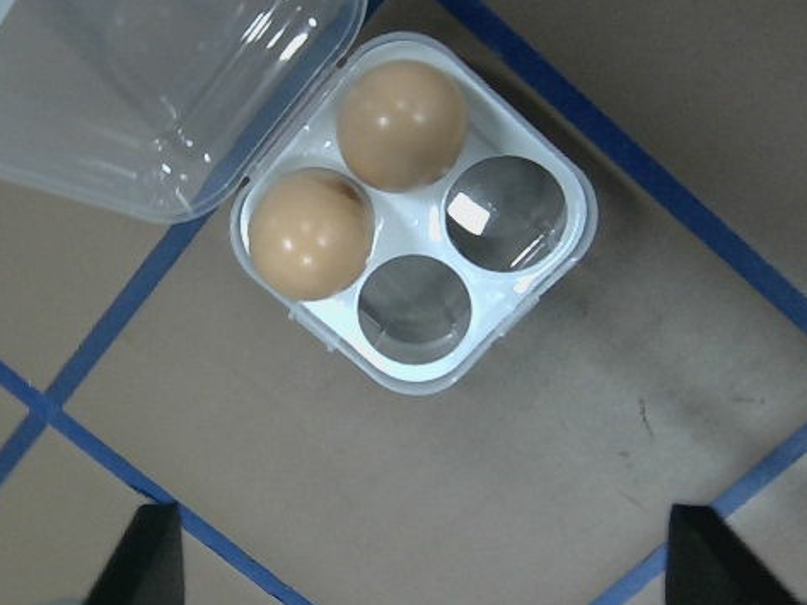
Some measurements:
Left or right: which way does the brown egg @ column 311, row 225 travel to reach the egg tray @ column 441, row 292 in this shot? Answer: Right.
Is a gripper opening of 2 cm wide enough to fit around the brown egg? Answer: No.
